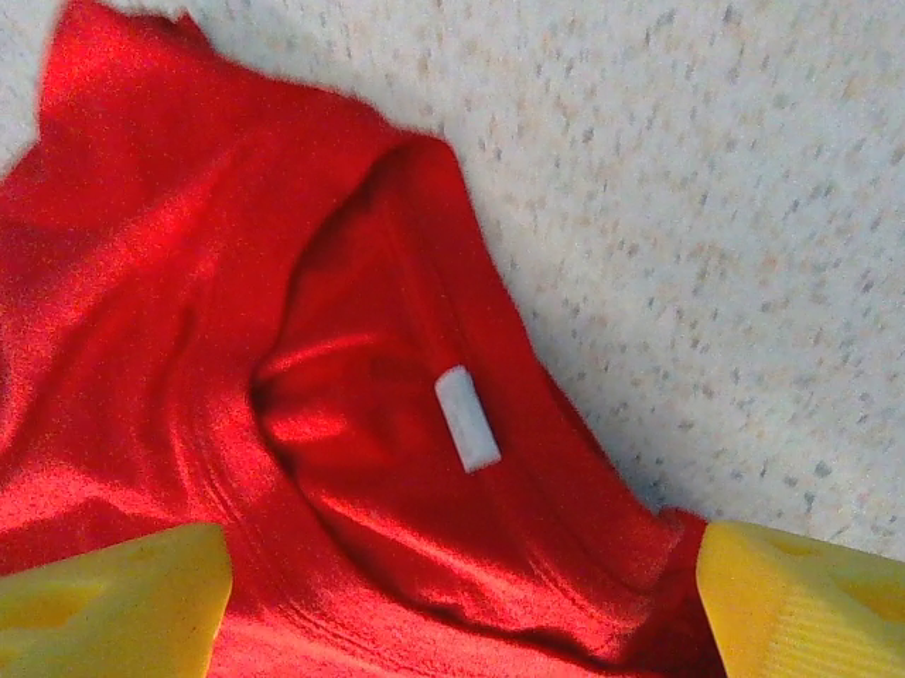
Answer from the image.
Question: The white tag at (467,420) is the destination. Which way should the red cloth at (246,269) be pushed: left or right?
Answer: Right.

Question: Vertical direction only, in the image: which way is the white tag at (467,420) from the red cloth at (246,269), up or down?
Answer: Down.

